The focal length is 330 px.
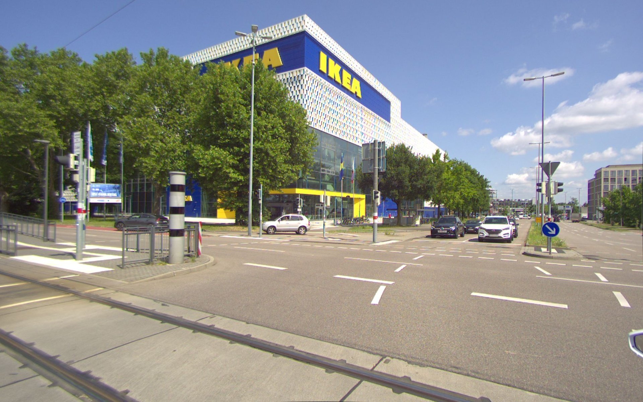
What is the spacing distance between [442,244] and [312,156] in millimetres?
23856

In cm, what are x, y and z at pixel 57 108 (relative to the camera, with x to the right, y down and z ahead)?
(-2935, -1006, 3636)

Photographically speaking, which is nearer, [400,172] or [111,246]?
[111,246]

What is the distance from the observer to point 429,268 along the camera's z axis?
8.96m

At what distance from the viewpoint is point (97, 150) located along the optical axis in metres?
42.7

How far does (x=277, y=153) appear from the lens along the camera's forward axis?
31.3 meters

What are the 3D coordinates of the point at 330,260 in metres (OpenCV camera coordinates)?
(0.20, 1.71, 10.24)

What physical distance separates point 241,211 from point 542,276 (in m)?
29.0

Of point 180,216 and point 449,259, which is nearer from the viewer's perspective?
point 180,216

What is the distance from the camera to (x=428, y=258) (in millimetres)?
11299

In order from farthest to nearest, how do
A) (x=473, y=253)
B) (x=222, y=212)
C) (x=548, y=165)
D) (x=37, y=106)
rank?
(x=222, y=212) → (x=37, y=106) → (x=548, y=165) → (x=473, y=253)

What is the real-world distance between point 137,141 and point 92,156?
16720mm

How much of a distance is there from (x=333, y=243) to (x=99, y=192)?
112 ft

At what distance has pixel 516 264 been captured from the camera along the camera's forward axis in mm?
9881

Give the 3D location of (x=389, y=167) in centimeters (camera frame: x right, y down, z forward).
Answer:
(806, -422, 4042)

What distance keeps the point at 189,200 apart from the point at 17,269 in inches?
2446

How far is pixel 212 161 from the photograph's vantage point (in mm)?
30969

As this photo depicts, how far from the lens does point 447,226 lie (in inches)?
961

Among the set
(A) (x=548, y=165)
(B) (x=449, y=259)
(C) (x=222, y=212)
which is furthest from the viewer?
(C) (x=222, y=212)

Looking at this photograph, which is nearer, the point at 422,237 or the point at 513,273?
the point at 513,273

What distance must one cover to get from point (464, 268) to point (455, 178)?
6017 cm

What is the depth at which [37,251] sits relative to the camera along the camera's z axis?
10952mm

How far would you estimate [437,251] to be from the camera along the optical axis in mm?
13615
